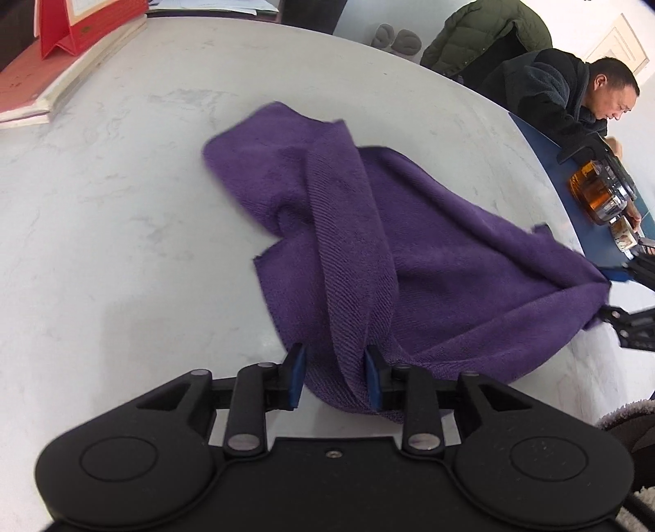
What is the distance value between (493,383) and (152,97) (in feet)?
1.092

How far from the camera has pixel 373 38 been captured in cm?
144.1

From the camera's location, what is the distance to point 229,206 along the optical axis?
0.643ft

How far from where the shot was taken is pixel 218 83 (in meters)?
0.251

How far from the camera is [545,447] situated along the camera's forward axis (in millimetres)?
48

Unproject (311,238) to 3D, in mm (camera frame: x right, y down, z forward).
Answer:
(-14, -24, 188)

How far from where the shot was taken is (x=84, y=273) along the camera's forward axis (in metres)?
0.142

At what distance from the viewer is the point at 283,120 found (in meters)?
0.246

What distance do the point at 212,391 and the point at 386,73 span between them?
0.463 m

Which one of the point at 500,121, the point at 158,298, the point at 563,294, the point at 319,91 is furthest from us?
the point at 500,121

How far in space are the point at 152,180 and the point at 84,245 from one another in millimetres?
68

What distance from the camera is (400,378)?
0.103m

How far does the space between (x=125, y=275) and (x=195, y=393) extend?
4.66 inches

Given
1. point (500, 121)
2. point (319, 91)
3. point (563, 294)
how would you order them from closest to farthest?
point (563, 294), point (319, 91), point (500, 121)

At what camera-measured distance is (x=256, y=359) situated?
0.162 meters

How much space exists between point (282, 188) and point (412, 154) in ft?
0.552

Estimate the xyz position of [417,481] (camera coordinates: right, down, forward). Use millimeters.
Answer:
(16, 39, 47)

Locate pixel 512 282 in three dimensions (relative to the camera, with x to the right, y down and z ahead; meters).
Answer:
(0.167, 0.004, 0.250)

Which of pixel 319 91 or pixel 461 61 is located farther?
pixel 461 61

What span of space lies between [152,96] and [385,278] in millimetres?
273

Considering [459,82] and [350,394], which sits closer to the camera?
[350,394]

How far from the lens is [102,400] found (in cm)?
12.0

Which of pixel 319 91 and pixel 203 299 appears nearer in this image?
pixel 203 299
